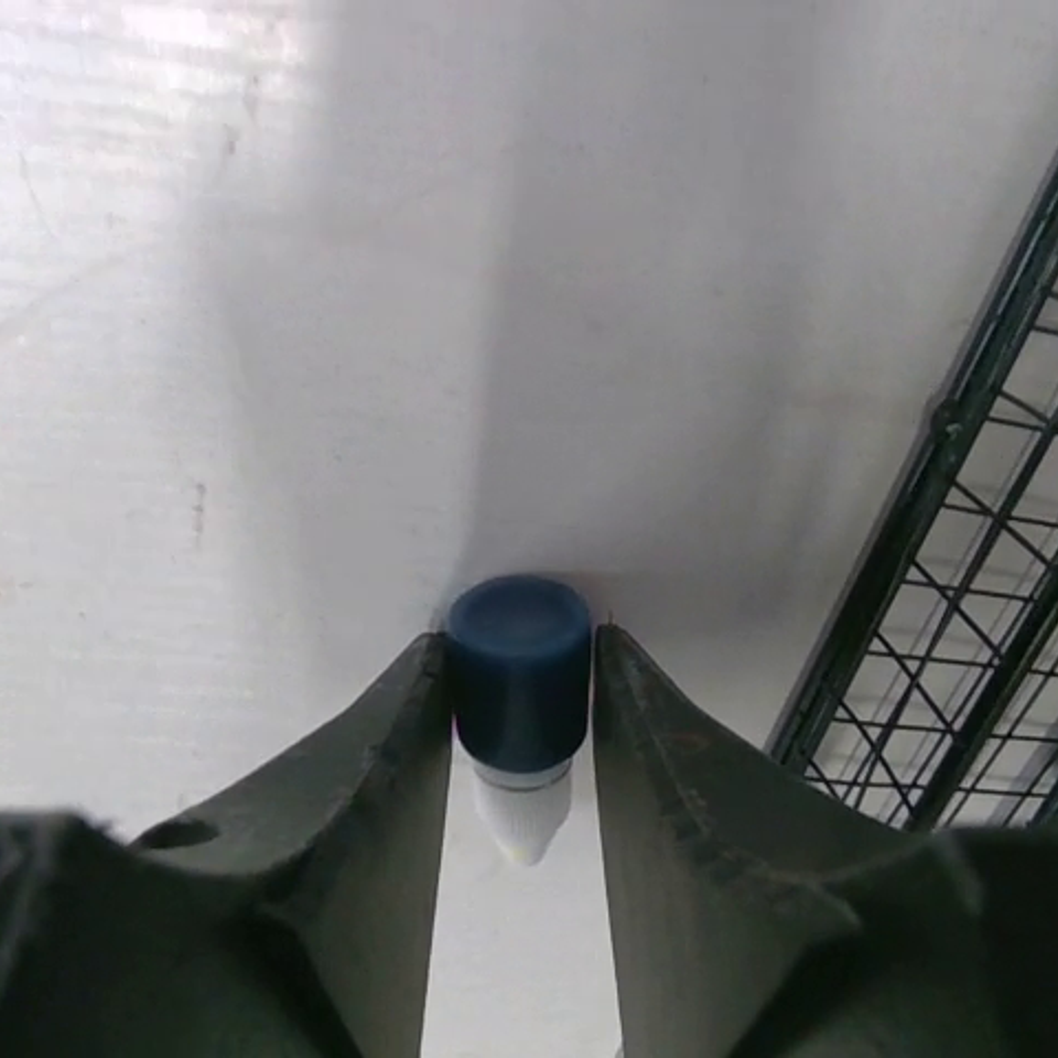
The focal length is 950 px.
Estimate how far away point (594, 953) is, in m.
0.197
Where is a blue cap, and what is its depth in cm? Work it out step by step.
Location: (516, 629)
Edges: (517, 576), (517, 772)
Apparent size = 772 - 576 = 196 px
Actual size ≈ 2.9 cm
Distance = focal length × actual size / apparent size = 950 × 2.9 / 196 = 14.1 cm
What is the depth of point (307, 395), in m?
0.126
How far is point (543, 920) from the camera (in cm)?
19.0
